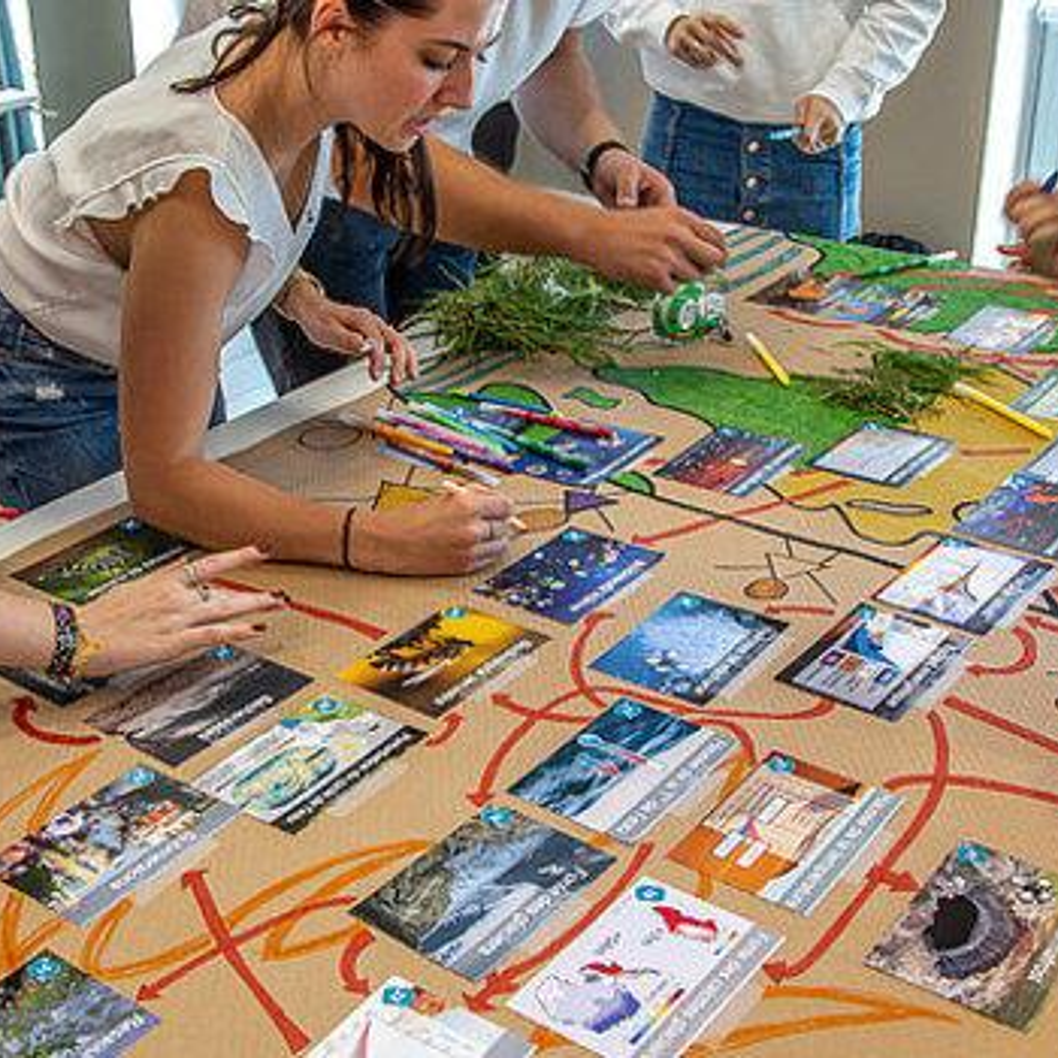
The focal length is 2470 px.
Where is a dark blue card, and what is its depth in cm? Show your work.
Location: (690, 648)
Edge pixels: (590, 666), (787, 627)
Span in the image = sqrt((787 - 590)^2 + (666 - 627)^2) = 201 px
Actual span: about 15.0 cm
Distance from the camera = focal length * actual span / span in the image = 2470 * 15.0 / 201 = 184.3 cm
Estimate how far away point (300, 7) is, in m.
2.006
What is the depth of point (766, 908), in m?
1.616
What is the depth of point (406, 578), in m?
1.938
